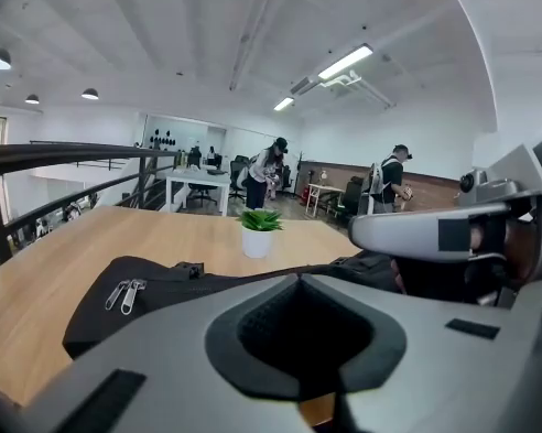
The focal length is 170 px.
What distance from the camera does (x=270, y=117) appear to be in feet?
17.209

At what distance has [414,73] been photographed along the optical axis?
59.80 inches

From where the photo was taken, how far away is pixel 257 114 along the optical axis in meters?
5.168

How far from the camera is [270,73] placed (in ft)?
11.076

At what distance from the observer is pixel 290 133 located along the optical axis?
5.473m

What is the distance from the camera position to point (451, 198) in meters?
1.628

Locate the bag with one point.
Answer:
(164,295)

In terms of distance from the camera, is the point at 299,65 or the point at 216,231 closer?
the point at 216,231

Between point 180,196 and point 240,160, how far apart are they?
5.257 ft

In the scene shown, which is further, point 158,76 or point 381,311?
point 158,76

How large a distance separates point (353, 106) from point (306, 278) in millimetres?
4613

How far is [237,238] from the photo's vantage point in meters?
0.618

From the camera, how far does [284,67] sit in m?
2.999

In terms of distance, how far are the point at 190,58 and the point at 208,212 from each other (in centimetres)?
420.7

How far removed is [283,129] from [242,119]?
1485 mm

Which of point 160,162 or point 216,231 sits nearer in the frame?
point 216,231

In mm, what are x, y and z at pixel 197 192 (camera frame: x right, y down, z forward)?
(-1697, -528, 3718)

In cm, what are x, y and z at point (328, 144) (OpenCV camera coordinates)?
(158.8, -199.3, 415.0)
